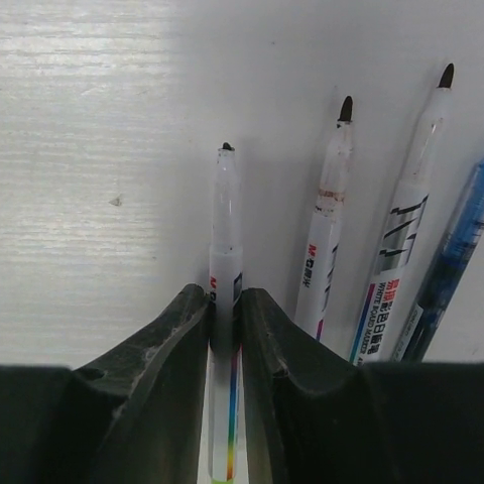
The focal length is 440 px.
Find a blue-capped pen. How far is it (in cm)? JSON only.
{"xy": [479, 197], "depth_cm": 14.0}
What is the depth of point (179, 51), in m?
0.125
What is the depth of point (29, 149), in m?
0.134
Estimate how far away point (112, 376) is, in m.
0.071
